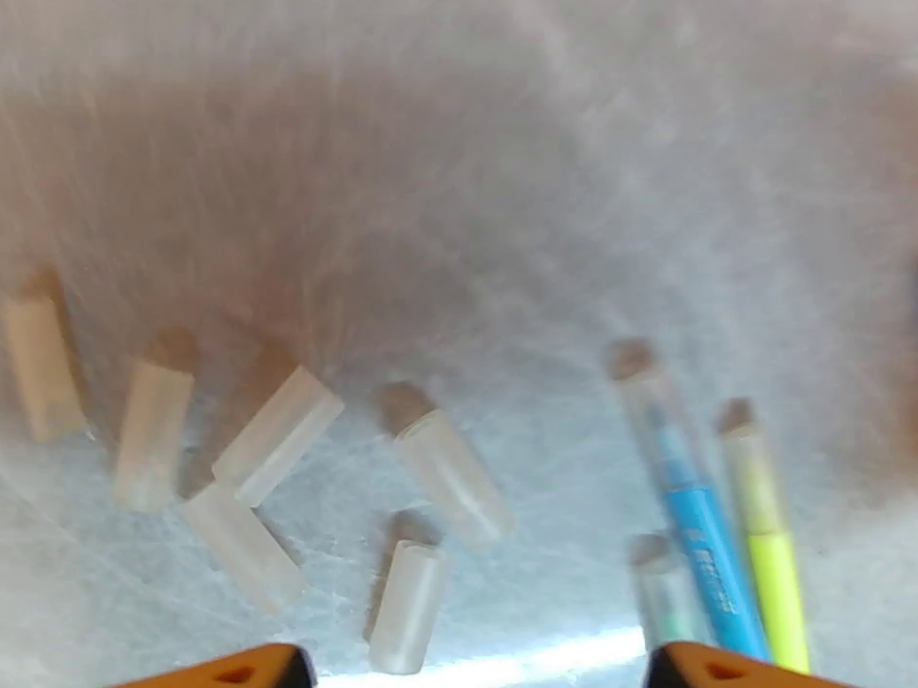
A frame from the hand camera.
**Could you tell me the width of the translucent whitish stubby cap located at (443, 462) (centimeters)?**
1.7 centimetres

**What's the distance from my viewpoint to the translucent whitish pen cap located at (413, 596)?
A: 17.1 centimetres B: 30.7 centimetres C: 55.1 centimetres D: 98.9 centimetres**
A

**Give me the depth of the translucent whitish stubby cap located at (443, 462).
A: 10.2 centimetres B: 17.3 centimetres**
B

